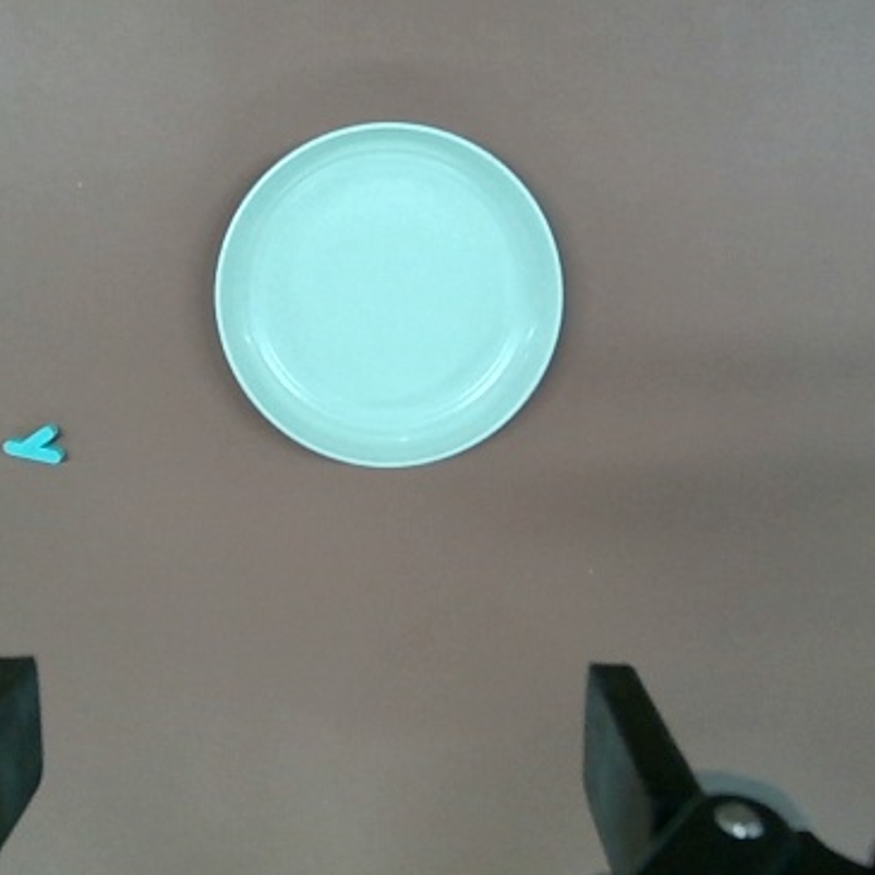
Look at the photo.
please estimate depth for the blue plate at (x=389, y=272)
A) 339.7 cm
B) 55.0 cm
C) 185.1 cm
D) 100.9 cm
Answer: B
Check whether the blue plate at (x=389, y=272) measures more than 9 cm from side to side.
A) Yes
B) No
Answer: A
